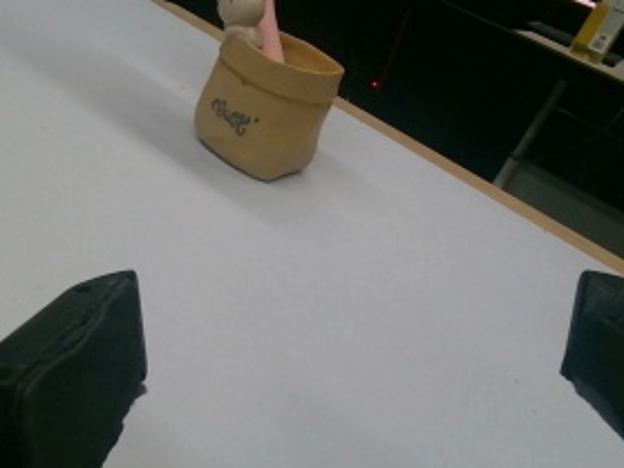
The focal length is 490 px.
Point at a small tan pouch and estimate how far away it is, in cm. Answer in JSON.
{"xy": [265, 104], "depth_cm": 29.2}
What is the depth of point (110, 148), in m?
0.293
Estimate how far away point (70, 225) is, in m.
0.227
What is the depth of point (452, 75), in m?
1.725
